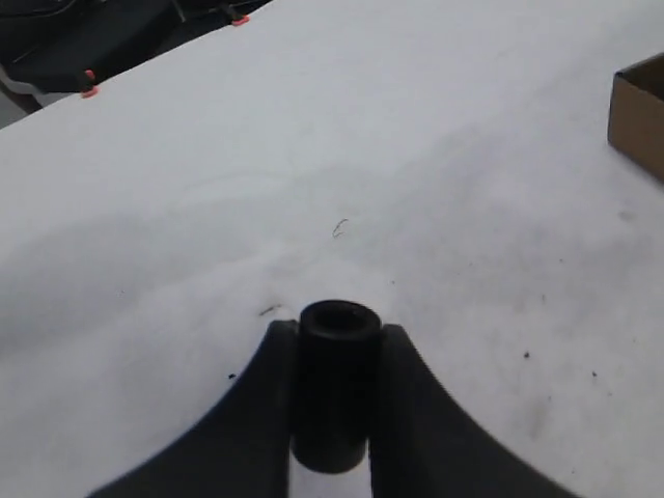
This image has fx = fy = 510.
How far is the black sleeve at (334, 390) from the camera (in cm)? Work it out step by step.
Actual size ~ 3.8 cm
Opposite edges: (327, 473), (343, 300)
Size in the image = sqrt((343 - 327)**2 + (473 - 300)**2) = 174 px
Depth = focal length * actual size / size in the image = 510 * 3.8 / 174 = 11.1 cm
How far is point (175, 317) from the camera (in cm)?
31.3
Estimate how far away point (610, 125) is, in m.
0.317
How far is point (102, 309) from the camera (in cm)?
33.4
